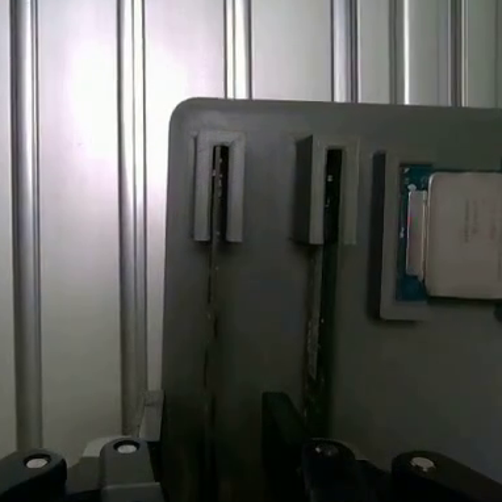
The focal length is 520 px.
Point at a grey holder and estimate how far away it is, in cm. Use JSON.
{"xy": [263, 331], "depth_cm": 18.5}
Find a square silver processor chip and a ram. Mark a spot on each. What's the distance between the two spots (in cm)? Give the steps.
Square silver processor chip: at (481, 235), depth ≈ 17.1 cm
Ram: at (216, 285), depth ≈ 18.2 cm
Offset in the image plane ≈ 9.0 cm
Depth offset = 18.2 − 17.1 = 1.1 cm
Total distance = √(offset in the image plane² + depth offset²) = √(9.0² + 1.1²) = 9.1 cm
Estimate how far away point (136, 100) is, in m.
0.193
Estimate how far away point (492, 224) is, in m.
0.171
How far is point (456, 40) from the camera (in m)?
0.194
